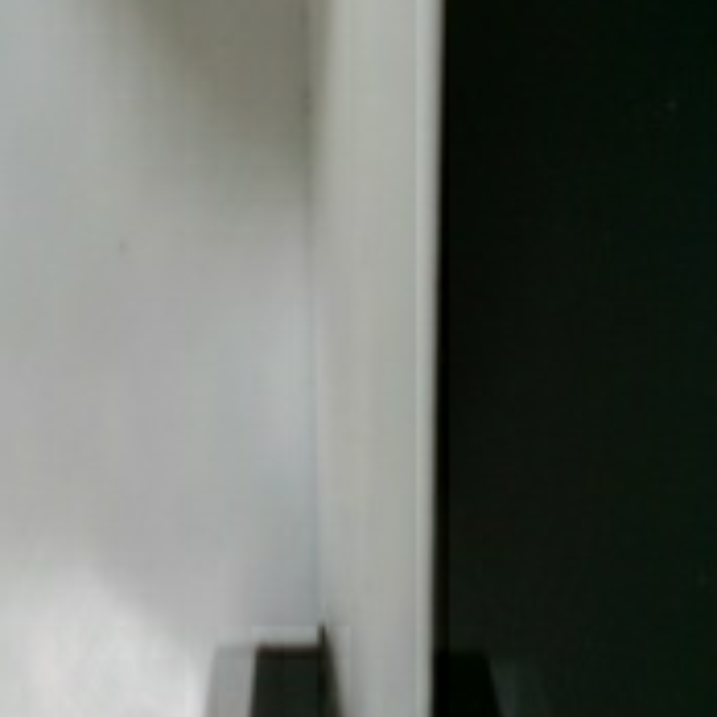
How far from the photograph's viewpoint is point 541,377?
102 mm

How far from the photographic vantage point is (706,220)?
105 mm

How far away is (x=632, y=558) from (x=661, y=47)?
47mm

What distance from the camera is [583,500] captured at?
4.27 inches

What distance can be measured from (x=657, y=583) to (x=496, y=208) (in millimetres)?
50

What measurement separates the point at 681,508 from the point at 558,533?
23mm

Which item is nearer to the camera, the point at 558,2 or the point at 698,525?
the point at 558,2

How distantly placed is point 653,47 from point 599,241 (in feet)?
0.057

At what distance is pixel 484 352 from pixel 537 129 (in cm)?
2.0

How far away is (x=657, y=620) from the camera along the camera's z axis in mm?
117

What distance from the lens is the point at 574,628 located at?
11.2cm

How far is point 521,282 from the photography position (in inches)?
3.88

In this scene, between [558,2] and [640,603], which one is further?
[640,603]

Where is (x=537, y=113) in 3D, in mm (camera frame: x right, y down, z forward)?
(26, -20, 95)

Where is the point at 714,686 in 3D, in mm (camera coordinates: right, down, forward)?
(65, 34, 123)

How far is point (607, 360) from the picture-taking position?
0.345ft

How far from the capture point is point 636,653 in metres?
0.117

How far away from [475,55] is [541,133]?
12mm

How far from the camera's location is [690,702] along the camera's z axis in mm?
122

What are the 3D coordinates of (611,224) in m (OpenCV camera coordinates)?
(0.038, -0.011, 0.101)
